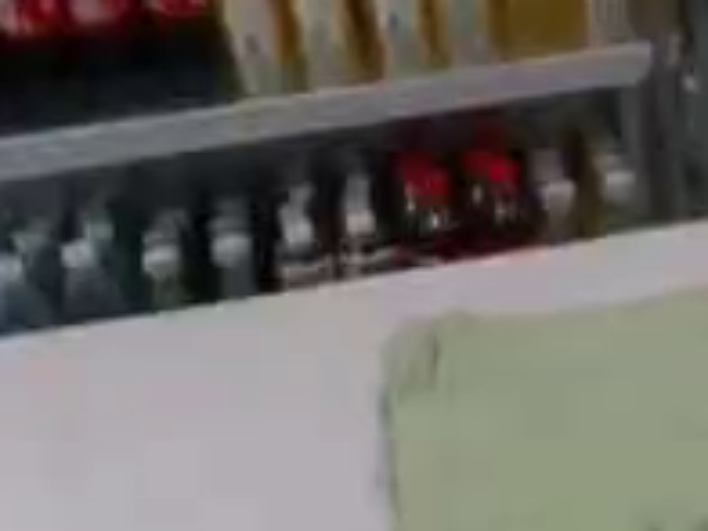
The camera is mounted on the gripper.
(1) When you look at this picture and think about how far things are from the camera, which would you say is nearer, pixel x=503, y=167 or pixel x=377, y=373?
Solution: pixel x=377, y=373
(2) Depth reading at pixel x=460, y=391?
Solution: ~1.5ft
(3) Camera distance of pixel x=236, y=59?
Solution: ~4.2ft
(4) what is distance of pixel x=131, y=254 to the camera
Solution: ~4.5ft
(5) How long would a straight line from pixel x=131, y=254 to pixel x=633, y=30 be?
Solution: ~2.0ft
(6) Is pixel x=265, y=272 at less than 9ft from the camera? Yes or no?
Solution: yes
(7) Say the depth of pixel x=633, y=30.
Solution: ~4.1ft
